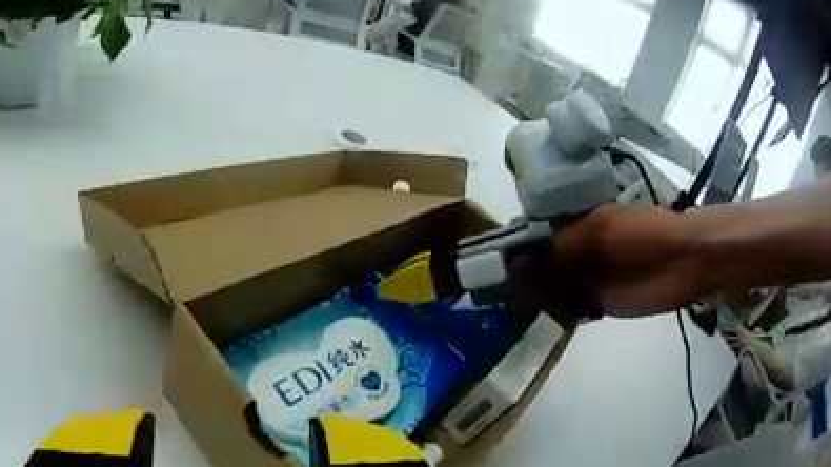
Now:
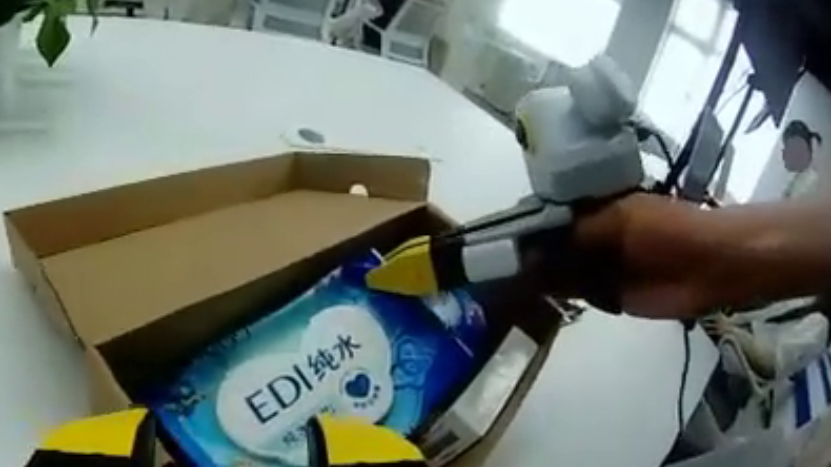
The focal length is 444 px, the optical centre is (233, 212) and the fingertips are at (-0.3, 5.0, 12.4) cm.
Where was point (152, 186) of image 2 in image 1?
[214, 174]
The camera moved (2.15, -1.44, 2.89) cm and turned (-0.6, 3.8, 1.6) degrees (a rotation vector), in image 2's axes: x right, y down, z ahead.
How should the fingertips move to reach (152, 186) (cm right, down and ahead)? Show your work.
Same point in image 1: (214, 174)
Lens distortion: small
Corrected for the turn = (214, 174) rotated by (0.6, -3.8, -1.6) degrees = (183, 170)
Disparity in x = 183 - 152 = 31 px
Pixels from centre = 183 - 233 = -50 px
Depth = (focal length * move right - pixels from centre * move ahead) / disparity = (444 * 2.15 - (-50) * 2.89) / 31 = (954.6 - (-144.5)) / 31 = 1099.1 / 31 = 35.5 cm
Right of the camera ~ -6.6 cm
Down from the camera ~ -2.2 cm
Offset = (right, down, depth) - fingertips = (-6.6, -2.2, 35.5) - (-0.3, 5.0, 12.4) = (-6.3, -7.2, 23.1) cm
Would the fingertips close on that exact spot? no
